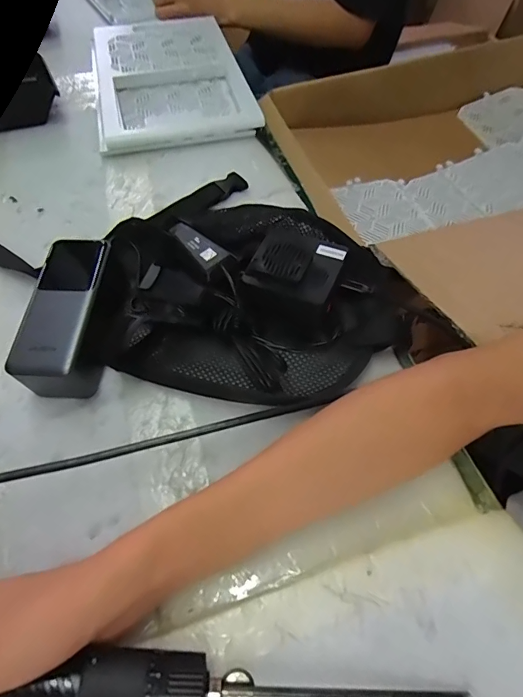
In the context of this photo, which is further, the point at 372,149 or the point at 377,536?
the point at 372,149

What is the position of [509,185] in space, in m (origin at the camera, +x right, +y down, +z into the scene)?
(0.371, -0.244, 0.634)

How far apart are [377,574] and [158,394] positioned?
209 mm

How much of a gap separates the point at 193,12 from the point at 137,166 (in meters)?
0.426

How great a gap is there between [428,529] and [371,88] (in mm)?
821

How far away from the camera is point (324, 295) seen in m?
0.350

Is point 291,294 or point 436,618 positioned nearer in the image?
point 436,618

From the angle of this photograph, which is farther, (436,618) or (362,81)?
(362,81)

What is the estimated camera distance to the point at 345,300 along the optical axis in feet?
1.247

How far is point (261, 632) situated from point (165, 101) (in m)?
0.652

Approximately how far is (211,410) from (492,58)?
88.9 centimetres

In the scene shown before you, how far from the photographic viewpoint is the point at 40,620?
21.4cm

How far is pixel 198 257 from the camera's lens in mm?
348

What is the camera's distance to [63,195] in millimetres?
504

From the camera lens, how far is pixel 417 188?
26.45 inches

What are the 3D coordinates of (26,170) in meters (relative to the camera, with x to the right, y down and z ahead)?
(-0.291, -0.220, 0.526)

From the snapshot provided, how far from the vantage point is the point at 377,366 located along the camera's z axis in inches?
14.44

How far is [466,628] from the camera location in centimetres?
26.0

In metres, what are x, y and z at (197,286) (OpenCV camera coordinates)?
(-0.050, -0.048, 0.329)

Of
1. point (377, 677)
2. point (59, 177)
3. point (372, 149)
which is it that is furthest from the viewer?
point (372, 149)

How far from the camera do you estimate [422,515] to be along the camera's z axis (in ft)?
0.976

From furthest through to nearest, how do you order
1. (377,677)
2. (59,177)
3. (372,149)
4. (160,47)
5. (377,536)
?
(372,149) > (160,47) > (59,177) > (377,536) > (377,677)

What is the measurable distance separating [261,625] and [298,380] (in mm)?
174
